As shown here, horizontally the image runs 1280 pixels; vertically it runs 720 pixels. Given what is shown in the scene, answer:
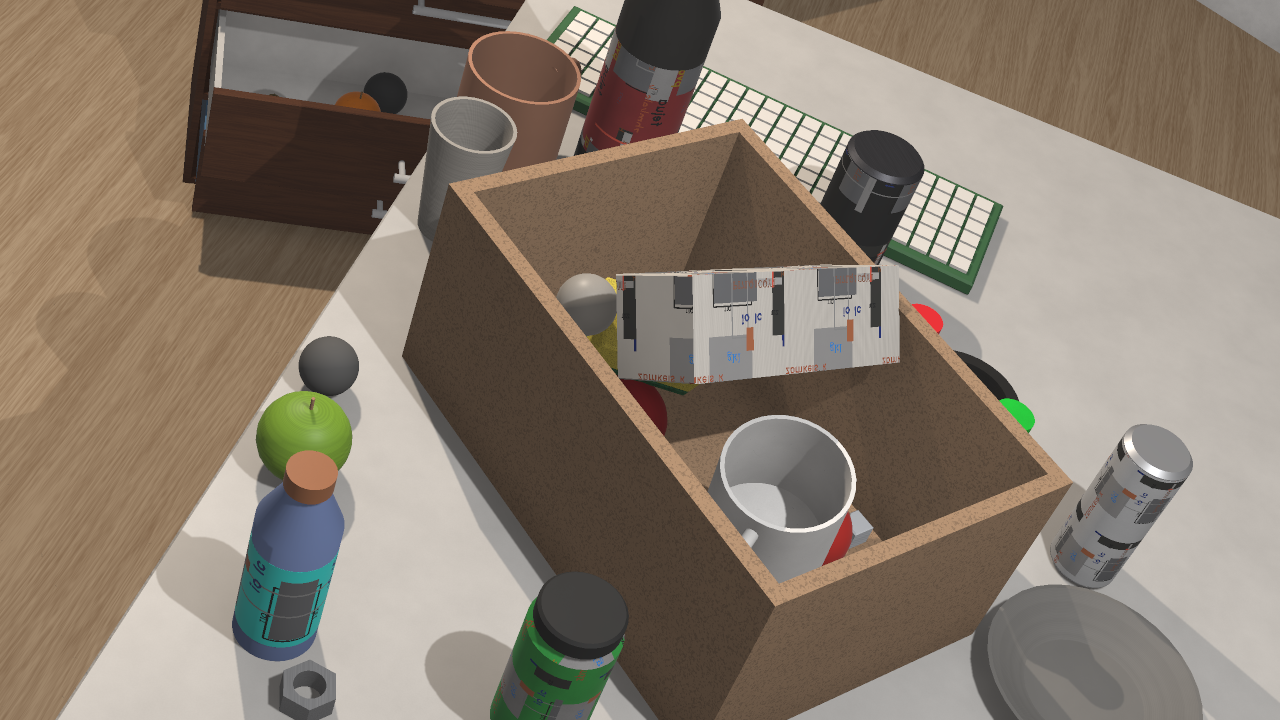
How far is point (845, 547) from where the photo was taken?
4.349 feet

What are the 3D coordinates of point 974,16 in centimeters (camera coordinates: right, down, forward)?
(59.2, -60.8, 335.8)

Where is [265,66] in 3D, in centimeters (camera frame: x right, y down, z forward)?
(-48.5, -38.0, 245.8)

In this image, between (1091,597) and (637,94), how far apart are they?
519 millimetres

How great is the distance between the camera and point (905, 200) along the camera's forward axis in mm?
1533

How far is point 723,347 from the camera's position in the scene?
1.195m

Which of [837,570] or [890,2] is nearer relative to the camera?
[837,570]

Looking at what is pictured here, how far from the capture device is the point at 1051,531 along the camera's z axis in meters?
1.457

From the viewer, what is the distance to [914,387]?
1327 millimetres

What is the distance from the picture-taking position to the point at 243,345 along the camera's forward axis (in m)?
2.329

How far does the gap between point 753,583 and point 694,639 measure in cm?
8.4

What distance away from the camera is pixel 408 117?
2.271 metres

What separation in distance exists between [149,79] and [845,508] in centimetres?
169.5

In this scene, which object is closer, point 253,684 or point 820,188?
point 253,684

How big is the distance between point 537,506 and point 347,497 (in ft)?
0.424

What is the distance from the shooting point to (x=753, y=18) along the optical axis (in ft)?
6.044

